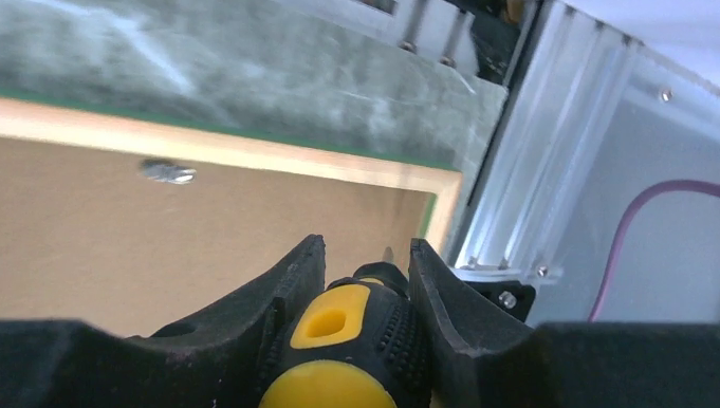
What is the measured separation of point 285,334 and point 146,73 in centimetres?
17.4

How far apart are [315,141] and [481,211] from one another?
133 mm

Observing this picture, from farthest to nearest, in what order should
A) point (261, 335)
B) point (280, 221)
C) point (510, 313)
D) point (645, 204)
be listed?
point (645, 204) → point (510, 313) → point (280, 221) → point (261, 335)

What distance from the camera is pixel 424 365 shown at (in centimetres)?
9.0

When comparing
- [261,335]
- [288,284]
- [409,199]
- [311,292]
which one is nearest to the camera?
[261,335]

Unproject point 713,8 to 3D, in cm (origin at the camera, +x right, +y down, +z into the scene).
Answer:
(17.7, -9.8, 21.6)

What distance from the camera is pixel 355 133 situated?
0.864ft

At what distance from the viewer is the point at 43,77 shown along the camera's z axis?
0.663 feet

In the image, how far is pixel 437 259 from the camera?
121mm

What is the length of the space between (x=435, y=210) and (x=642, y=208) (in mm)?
219

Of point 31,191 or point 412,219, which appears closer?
point 31,191

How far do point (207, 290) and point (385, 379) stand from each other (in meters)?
0.19

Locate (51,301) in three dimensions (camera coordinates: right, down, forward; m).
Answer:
(-0.148, 0.047, 0.228)

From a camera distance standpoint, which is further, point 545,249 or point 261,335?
point 545,249

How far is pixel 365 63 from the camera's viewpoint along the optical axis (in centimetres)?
25.1

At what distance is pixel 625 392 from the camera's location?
0.100 ft

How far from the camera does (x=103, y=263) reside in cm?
23.0

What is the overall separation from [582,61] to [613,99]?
4.4 cm

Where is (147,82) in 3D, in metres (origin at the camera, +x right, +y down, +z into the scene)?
(-0.099, -0.057, 0.217)

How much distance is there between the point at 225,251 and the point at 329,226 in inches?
2.29

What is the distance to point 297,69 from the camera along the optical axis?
239 mm

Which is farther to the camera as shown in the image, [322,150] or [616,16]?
[616,16]

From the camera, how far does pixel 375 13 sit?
0.858 ft
